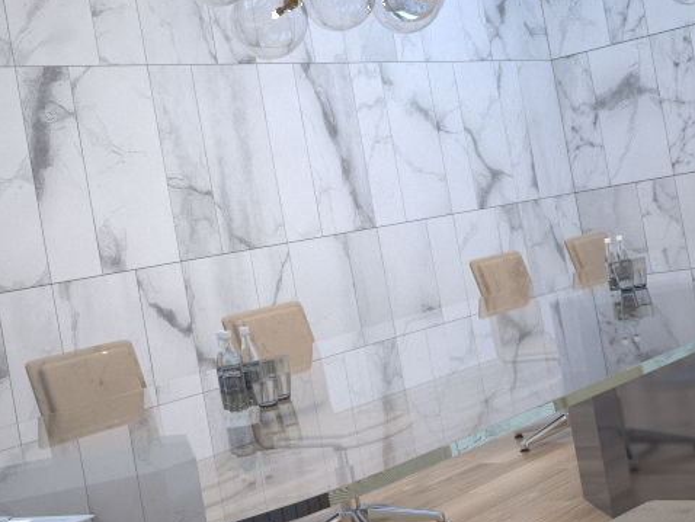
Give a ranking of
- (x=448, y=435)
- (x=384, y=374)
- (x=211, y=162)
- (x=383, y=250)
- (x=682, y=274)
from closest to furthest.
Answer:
(x=448, y=435) < (x=384, y=374) < (x=682, y=274) < (x=211, y=162) < (x=383, y=250)

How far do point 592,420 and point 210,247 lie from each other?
3828 mm

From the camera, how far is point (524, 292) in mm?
5973

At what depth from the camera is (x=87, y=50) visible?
7.70 metres

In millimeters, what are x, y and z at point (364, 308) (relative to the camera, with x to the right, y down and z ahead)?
(122, 346, 9391)

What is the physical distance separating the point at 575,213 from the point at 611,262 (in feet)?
22.4

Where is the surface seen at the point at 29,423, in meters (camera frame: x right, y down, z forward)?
(-0.99, 0.50, 4.05)

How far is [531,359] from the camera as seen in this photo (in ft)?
11.3

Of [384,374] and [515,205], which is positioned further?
[515,205]

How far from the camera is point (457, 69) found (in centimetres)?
1069

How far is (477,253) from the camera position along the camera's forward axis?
10.6 meters

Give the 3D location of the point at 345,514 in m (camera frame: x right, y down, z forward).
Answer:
(-0.01, 1.03, 5.31)

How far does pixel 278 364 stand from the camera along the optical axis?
3478mm

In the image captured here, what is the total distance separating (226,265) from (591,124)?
15.3 ft

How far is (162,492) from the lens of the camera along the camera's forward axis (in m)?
2.43

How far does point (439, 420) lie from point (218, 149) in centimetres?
595

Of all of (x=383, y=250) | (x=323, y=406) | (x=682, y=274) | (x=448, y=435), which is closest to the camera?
(x=448, y=435)

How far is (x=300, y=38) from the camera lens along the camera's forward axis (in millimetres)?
4600

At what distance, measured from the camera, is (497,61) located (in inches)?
440

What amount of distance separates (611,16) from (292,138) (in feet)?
12.8

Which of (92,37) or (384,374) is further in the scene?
(92,37)

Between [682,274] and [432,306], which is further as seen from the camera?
[432,306]

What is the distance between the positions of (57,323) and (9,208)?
0.70 metres
